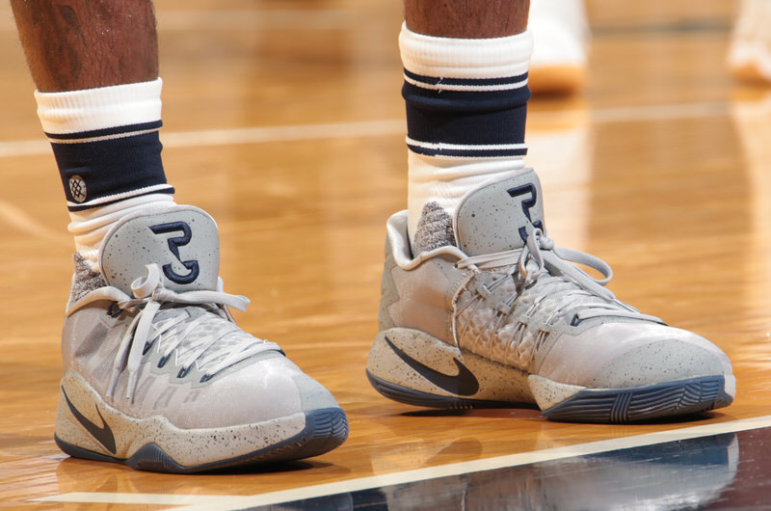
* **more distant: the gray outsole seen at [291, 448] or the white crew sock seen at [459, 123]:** the white crew sock
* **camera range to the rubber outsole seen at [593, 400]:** 5 ft
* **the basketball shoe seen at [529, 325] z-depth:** 5 ft
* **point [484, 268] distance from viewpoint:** 5 ft
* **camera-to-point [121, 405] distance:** 5 ft
